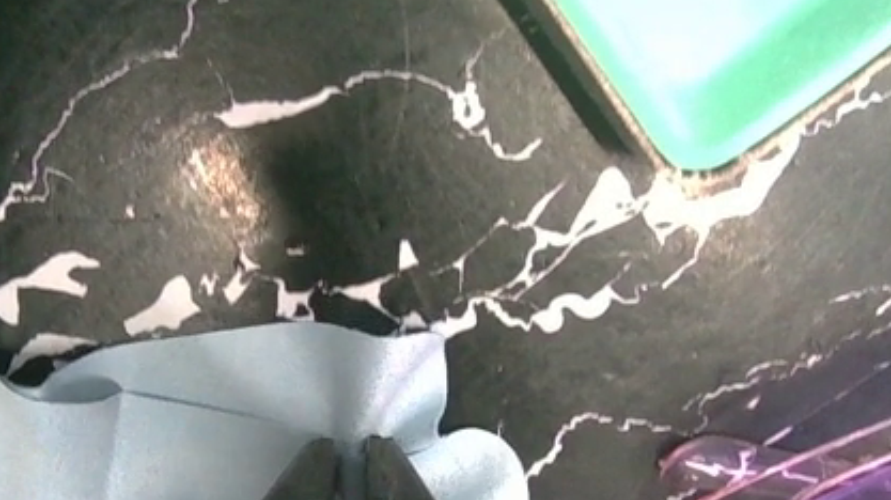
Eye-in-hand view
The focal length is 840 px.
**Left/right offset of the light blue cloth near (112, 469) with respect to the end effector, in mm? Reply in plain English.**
Probably 43 millimetres to the left.

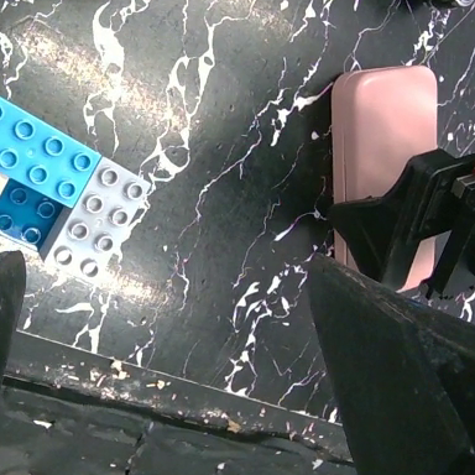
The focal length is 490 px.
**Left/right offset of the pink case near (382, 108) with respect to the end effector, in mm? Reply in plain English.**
Probably 143 millimetres to the right.

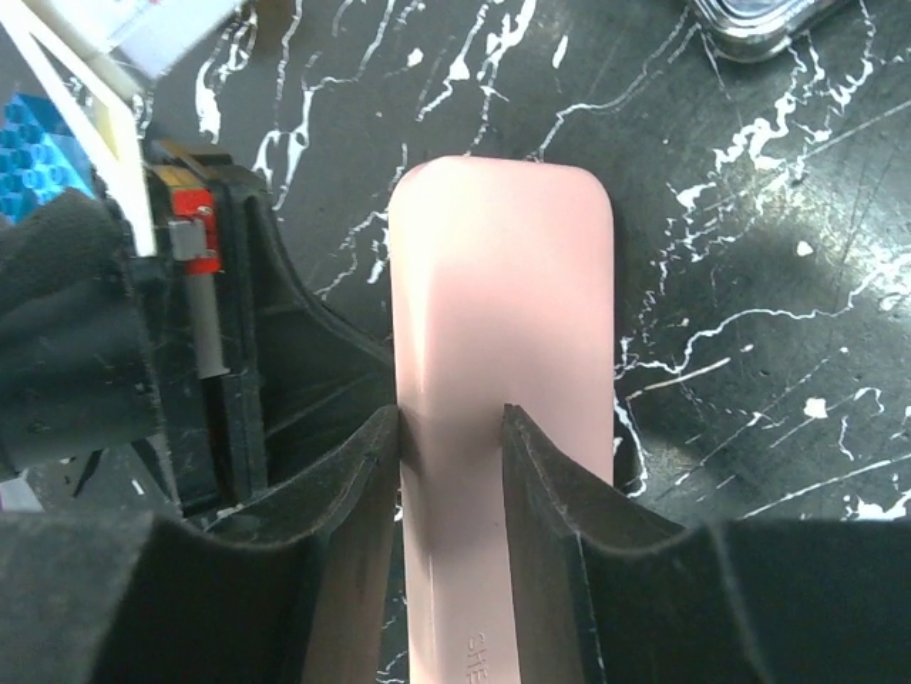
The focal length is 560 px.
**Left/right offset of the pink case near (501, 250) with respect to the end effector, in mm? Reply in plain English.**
Probably 13 millimetres to the right.

